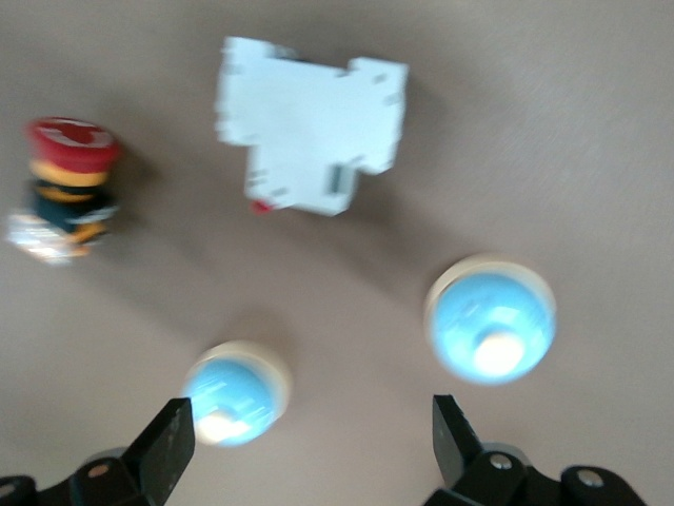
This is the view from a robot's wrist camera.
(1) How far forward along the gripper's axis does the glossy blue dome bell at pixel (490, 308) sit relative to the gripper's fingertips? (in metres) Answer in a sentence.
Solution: The axial distance from the jaws to the glossy blue dome bell at pixel (490, 308) is 0.033m.
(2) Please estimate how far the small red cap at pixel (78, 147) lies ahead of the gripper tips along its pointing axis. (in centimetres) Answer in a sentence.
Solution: The along-axis distance from the fingertips to the small red cap at pixel (78, 147) works out to 5.5cm.
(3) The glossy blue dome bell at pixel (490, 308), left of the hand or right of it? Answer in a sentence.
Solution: The glossy blue dome bell at pixel (490, 308) is positioned to the gripper's right.
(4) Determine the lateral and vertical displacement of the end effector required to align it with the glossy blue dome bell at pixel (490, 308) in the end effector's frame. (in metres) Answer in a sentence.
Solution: To center the glossy blue dome bell at pixel (490, 308) on the tool axis, the gripper moves 0.083m to the right and 0.030m up.
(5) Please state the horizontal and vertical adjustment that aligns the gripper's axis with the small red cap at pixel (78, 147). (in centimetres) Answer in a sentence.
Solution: To center the small red cap at pixel (78, 147) on the tool axis, the gripper moves 12.1cm to the left and 10.9cm up.
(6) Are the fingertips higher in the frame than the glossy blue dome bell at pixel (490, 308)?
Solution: No.
